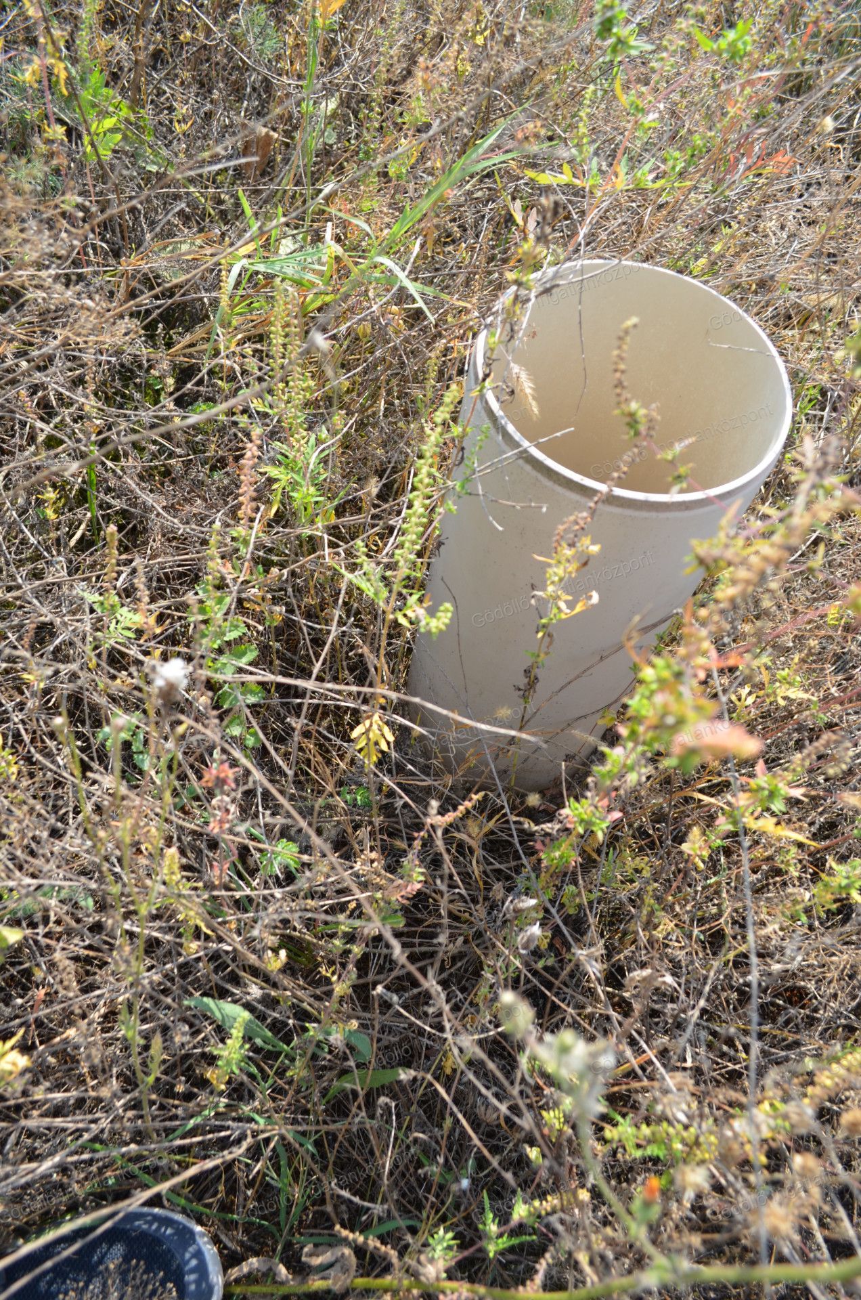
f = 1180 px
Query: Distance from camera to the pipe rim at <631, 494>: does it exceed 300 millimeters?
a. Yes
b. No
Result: a
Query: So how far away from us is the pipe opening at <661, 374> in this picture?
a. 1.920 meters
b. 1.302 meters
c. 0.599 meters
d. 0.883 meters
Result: d
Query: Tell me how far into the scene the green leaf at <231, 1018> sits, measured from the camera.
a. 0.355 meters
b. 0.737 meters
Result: b
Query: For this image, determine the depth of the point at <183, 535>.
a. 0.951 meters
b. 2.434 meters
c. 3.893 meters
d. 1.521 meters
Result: a
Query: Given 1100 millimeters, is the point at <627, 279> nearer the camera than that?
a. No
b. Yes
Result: b
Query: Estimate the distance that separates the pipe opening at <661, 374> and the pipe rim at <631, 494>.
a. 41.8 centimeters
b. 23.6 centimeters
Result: b
